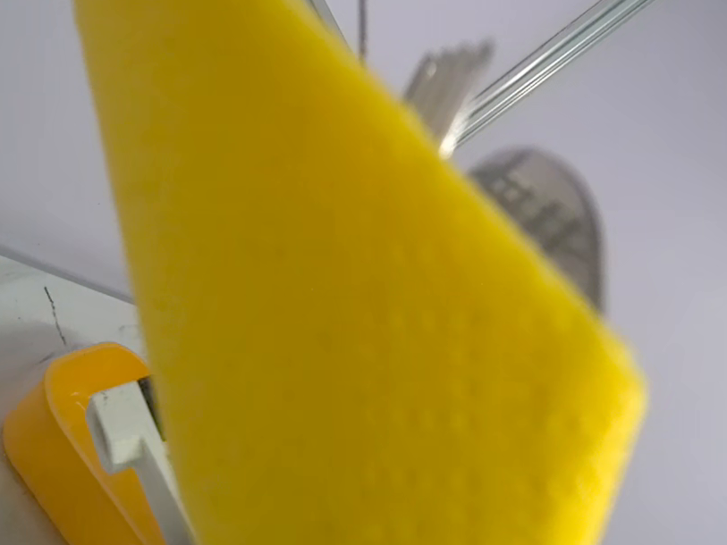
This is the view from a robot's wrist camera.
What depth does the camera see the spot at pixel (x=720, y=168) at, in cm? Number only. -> 77.5
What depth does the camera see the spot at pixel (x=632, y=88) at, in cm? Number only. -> 83.9
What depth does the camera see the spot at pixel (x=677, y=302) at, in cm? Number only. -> 75.3
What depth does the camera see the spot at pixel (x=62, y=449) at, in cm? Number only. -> 44.8
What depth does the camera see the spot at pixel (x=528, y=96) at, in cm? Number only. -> 88.6
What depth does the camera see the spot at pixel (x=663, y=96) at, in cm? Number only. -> 82.1
